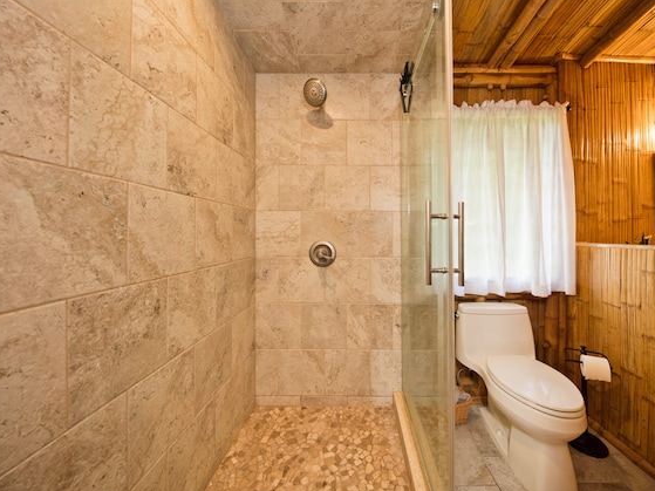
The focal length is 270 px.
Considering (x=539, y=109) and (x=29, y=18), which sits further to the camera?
(x=539, y=109)

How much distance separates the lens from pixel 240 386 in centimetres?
146

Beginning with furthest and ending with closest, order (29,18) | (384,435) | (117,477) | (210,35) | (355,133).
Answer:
(355,133)
(384,435)
(210,35)
(117,477)
(29,18)

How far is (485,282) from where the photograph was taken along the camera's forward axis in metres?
1.80

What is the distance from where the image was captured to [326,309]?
65.1 inches

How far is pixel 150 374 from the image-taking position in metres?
0.82

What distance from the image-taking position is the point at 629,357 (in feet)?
4.67

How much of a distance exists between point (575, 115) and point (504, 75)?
1.95 feet

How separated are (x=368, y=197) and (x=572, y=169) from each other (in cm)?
147

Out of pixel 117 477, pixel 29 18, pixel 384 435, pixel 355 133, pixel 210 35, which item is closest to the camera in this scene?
pixel 29 18

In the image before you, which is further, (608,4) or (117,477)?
(608,4)

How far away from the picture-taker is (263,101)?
169 centimetres

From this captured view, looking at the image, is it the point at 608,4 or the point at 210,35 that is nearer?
the point at 210,35

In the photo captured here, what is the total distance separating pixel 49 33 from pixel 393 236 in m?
1.47

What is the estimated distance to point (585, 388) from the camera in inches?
64.3

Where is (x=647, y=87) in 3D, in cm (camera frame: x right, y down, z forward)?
(239, -118, 184)

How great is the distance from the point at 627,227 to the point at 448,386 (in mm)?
2135

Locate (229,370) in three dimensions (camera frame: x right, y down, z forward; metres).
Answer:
(-0.47, 0.61, 1.32)

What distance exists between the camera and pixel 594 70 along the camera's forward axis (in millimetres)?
1848

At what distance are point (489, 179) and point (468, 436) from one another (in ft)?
5.59

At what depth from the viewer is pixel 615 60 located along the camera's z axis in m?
1.84

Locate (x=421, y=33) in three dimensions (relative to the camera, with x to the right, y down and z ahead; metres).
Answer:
(0.47, -1.05, 1.30)

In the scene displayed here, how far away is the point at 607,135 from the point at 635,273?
1096mm
